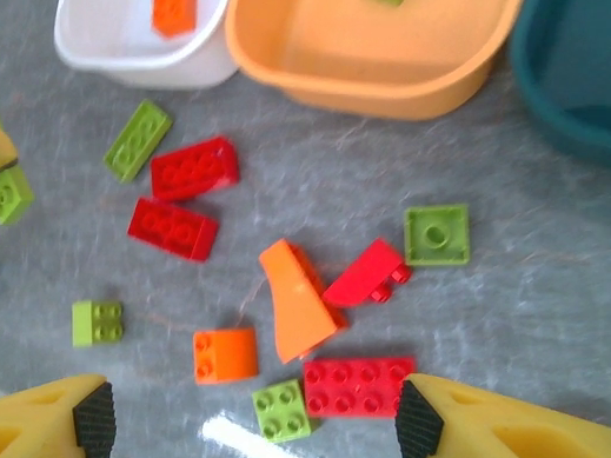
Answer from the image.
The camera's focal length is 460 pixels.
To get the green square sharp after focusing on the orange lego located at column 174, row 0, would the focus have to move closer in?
Yes.
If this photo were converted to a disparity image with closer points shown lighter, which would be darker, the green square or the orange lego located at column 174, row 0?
The orange lego.
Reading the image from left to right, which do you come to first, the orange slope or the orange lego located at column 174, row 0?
The orange lego.
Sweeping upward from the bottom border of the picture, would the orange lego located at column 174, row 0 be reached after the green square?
Yes.
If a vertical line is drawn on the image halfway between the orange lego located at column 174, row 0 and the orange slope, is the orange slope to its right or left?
Right.
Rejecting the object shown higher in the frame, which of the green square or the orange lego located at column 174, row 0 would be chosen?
The green square.
